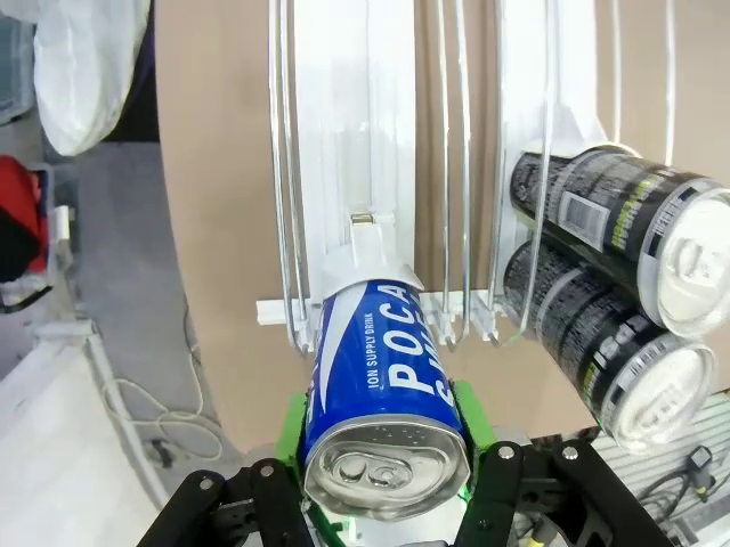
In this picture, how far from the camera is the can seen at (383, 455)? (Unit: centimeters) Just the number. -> 10.6
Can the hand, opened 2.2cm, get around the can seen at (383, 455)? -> no
